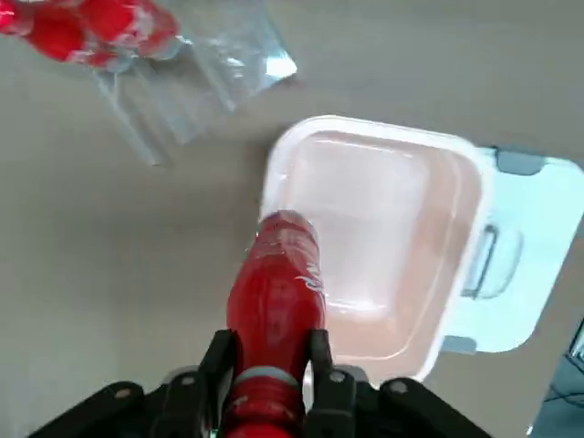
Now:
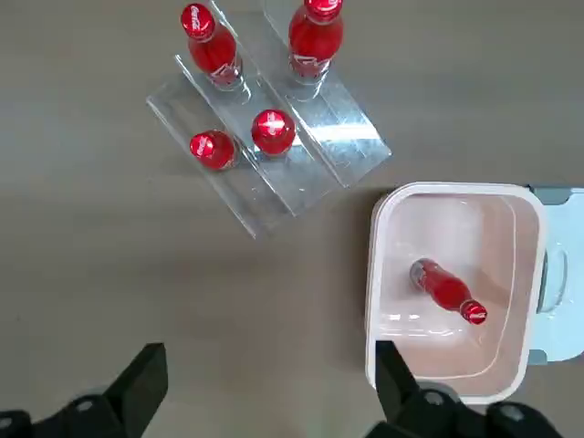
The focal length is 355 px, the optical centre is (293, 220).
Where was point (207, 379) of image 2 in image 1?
[93, 319]
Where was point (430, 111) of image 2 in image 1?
[383, 27]
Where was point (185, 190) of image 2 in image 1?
[63, 93]
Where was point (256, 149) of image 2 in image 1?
hidden
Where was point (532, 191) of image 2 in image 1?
[496, 153]
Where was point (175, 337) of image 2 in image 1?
[56, 269]
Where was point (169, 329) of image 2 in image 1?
[48, 260]
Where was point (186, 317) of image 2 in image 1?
[68, 248]
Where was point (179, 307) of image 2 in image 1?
[59, 236]
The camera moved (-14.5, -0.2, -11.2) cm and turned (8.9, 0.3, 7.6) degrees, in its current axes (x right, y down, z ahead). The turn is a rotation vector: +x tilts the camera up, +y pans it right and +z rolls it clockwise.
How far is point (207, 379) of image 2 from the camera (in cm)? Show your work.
In image 1: (93, 319)
Lens distortion: small
With the camera's turn undone = (93, 319) rotated by (-8.9, -0.3, -7.6) degrees = (97, 410)
Disparity in x = 97 − 207 = -110 px
Pixels from centre = 97 − 293 = -196 px
Depth = (focal length × move right − pixels from centre × move ahead) ÷ disparity = (355 × (-14.5) − (-196) × (-11.2)) ÷ (-110) = (-5147.5 − 2195.2) ÷ (-110) = -7342.7 ÷ (-110) = 66.8 cm
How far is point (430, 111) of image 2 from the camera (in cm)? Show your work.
In image 1: (383, 27)
Lens distortion: small
With the camera's turn undone = (383, 27) rotated by (-8.9, -0.3, -7.6) degrees = (354, 84)
Disparity in x = 354 − 430 = -76 px
Pixels from centre = 354 − 293 = 61 px
Depth = (focal length × move right − pixels from centre × move ahead) ÷ disparity = (355 × (-14.5) − 61 × (-11.2)) ÷ (-76) = (-5147.5 − (-683.2)) ÷ (-76) = -4464.3 ÷ (-76) = 58.7 cm
